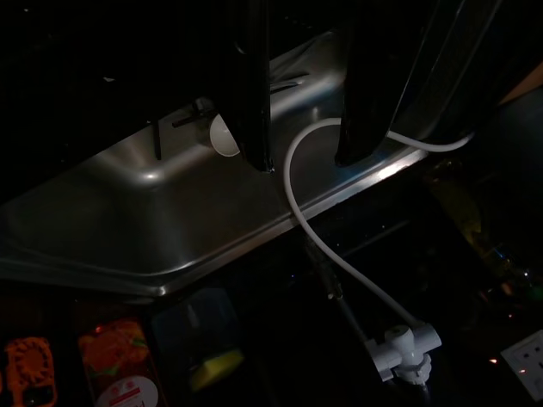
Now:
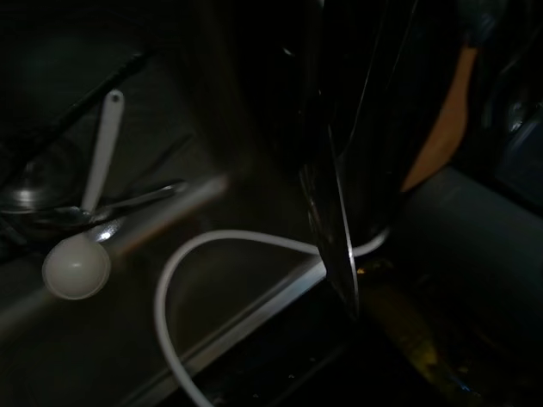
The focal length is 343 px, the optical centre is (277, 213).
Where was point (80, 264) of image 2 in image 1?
[228, 131]
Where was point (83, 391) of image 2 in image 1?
[232, 219]
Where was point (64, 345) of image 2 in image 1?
[214, 188]
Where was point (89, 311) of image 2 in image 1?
[230, 168]
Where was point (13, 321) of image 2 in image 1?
[178, 167]
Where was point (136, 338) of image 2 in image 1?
[267, 190]
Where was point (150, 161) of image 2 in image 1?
[291, 55]
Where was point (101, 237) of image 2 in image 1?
hidden
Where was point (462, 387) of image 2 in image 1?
[494, 254]
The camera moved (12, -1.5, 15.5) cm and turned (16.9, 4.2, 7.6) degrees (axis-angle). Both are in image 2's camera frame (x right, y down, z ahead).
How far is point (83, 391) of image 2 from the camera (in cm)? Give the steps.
In image 1: (232, 219)
Lens distortion: small
Corrected for the turn = (232, 219) rotated by (-16.9, -4.2, -7.6) degrees = (211, 333)
Disparity in x = 211 - 83 = 128 px
Pixels from centre = 211 - 277 = -66 px
Depth = (focal length × move right - pixels from centre × move ahead) / disparity = (343 × 12 - (-66) × 15.5) / 128 = (4116 - (-1023)) / 128 = 5139 / 128 = 40.1 cm
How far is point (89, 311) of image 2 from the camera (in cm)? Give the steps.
In image 1: (230, 168)
Lens distortion: small
Corrected for the turn = (230, 168) rotated by (-16.9, -4.2, -7.6) degrees = (205, 278)
Disparity in x = 205 - 89 = 116 px
Pixels from centre = 205 - 277 = -72 px
Depth = (focal length × move right - pixels from centre × move ahead) / disparity = (343 × 12 - (-72) × 15.5) / 116 = (4116 - (-1116)) / 116 = 5232 / 116 = 45.1 cm
